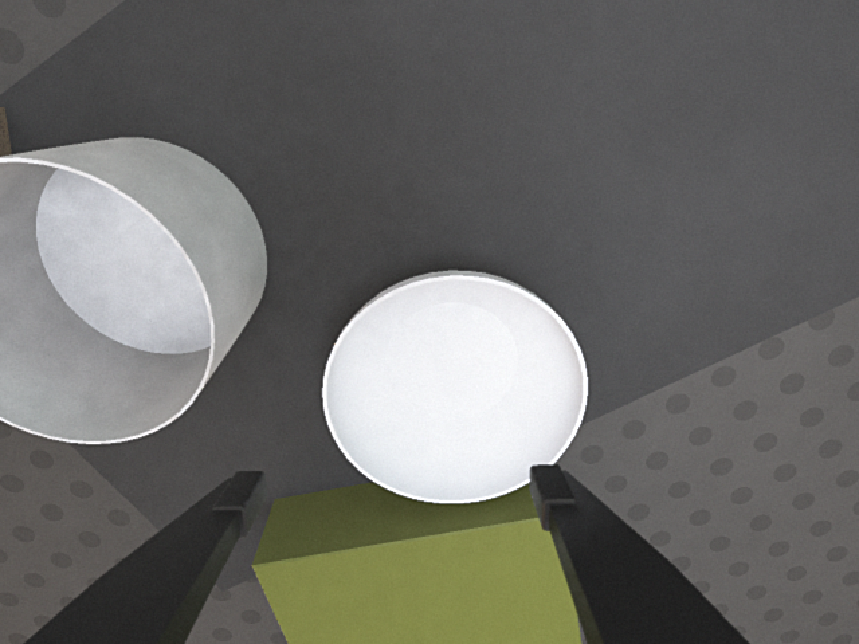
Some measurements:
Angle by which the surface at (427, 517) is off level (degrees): 90°
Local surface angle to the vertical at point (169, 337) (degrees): 90°
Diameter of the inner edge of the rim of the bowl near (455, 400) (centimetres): 10.0 cm
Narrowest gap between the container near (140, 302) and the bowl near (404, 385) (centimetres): 3.4 cm
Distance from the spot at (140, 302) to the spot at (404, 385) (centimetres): 11.6 cm
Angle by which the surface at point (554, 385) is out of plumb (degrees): 39°
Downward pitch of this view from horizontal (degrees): 66°
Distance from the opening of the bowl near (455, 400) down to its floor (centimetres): 3.0 cm
